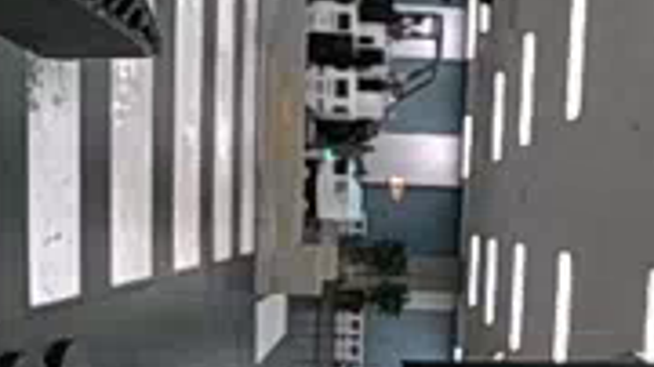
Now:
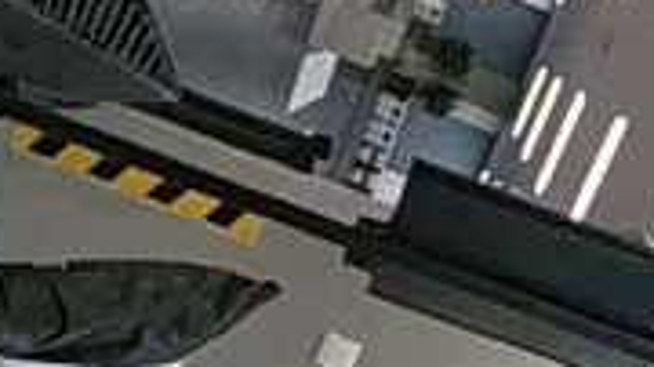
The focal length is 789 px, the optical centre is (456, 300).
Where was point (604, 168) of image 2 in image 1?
[568, 304]
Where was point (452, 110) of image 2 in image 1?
[406, 304]
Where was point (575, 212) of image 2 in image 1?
[557, 354]
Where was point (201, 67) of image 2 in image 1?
[168, 350]
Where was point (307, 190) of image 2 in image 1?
out of view
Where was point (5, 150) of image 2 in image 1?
out of view
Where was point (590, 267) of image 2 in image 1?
out of view
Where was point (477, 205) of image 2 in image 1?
out of view
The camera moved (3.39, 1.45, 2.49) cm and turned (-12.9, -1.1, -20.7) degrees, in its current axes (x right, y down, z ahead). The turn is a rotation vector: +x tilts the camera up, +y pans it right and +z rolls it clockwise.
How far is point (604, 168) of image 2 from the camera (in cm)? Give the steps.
Same point in image 1: (568, 304)
Lens distortion: small
Corrected for the turn = (568, 304) rotated by (12.9, 1.1, 20.7) degrees = (609, 171)
Parallax in x = 609 - 604 = 5 px, too small to triangulate
Depth ~ 617.9 cm
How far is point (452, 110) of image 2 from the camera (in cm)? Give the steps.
Same point in image 1: (406, 304)
Lens distortion: small
Corrected for the turn = (406, 304) rotated by (12.9, 1.1, 20.7) degrees = (454, 112)
Parallax in x = 454 - 452 = 2 px, too small to triangulate
Depth ~ 1073.9 cm
